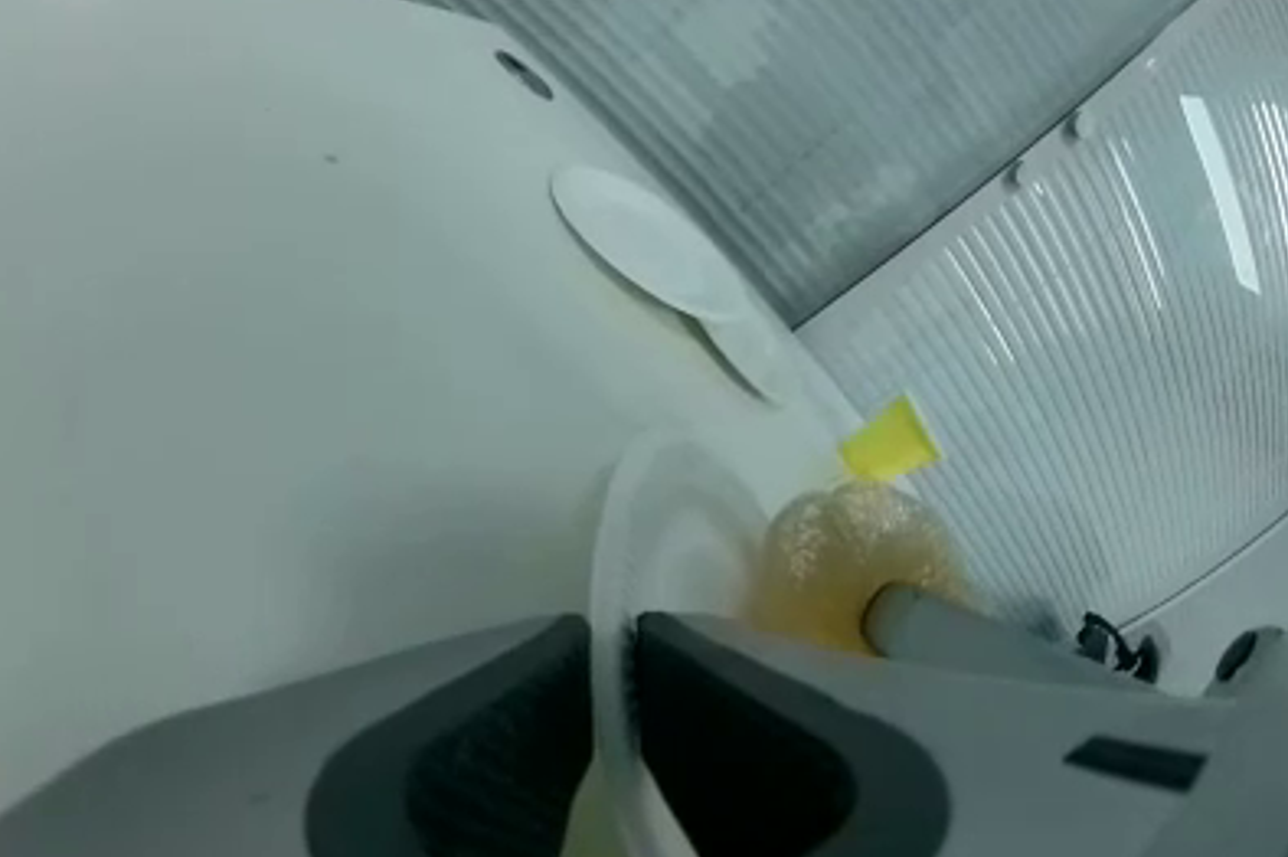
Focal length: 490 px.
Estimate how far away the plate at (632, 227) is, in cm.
34.7
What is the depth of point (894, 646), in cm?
10.9
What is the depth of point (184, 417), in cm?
8.6
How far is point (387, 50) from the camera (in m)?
0.245
